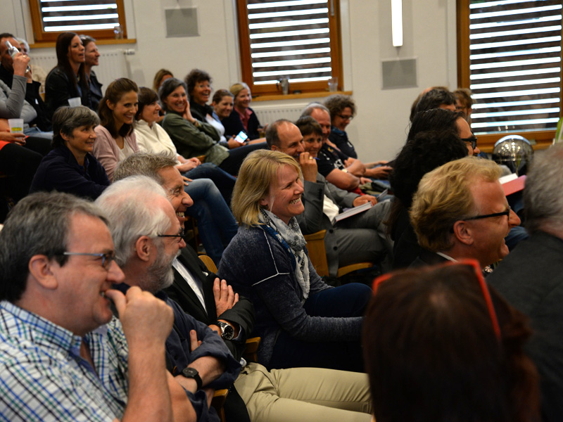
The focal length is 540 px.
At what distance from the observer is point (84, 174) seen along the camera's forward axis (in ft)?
10.6

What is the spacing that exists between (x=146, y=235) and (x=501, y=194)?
109 cm

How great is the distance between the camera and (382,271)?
11.1 feet

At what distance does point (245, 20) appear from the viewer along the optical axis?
7.08 metres

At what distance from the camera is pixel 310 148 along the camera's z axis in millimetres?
4013

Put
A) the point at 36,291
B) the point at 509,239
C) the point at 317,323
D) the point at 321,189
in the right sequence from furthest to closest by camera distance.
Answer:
the point at 321,189
the point at 509,239
the point at 317,323
the point at 36,291

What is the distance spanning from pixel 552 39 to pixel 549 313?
24.0 ft

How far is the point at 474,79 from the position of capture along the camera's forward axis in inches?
290

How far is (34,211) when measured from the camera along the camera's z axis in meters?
1.09

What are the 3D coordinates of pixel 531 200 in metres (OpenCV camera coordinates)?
(0.60, -0.03, 1.29)

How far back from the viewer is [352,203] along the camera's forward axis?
3882 millimetres

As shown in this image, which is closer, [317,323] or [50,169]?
[317,323]

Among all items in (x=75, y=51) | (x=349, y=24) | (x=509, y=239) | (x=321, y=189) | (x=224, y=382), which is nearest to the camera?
(x=224, y=382)

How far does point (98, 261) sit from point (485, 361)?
784mm

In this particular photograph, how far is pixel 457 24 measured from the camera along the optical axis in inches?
281

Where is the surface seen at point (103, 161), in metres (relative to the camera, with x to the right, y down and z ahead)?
(-1.20, -0.33, 3.60)

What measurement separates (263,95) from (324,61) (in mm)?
941

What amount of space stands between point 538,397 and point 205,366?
3.20ft

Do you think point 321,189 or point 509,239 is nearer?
point 509,239

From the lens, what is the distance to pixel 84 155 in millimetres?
3221

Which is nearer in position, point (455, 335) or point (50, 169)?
point (455, 335)

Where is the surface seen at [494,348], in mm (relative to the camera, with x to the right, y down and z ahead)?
(268, 174, 684)

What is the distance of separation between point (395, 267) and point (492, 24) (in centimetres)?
623
